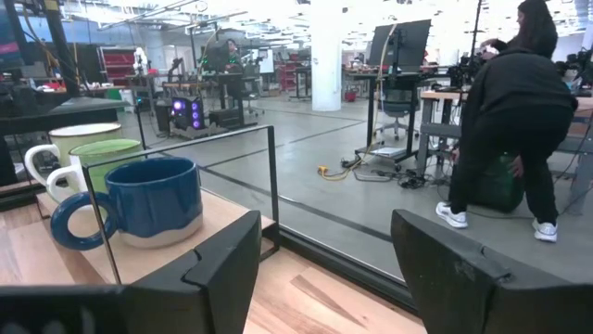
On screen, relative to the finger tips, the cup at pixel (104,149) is higher.
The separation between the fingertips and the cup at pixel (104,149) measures 41.1cm.
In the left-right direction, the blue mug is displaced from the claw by 17.7cm left.
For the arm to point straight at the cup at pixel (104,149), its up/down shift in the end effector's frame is 6.5cm down.
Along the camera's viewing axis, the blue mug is 34.1cm out.
